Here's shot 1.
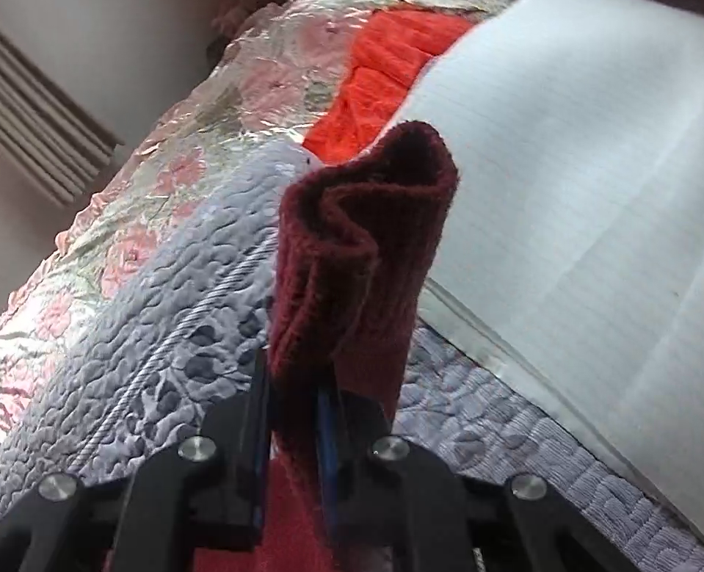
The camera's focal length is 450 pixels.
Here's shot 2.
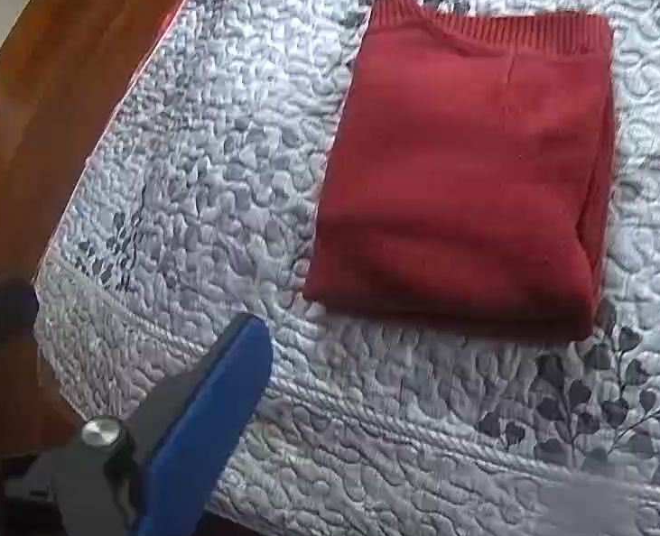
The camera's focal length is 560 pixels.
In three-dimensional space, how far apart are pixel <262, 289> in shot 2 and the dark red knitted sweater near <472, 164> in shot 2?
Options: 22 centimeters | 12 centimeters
22 centimeters
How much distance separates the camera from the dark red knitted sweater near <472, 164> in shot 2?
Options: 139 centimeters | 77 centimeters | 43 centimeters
43 centimeters
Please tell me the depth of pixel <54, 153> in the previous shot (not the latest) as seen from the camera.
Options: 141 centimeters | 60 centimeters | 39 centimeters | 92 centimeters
141 centimeters
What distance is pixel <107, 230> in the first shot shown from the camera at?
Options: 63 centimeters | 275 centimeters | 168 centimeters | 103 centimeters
103 centimeters
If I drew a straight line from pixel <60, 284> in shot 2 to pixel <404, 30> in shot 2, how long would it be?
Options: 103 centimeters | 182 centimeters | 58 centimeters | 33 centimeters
58 centimeters
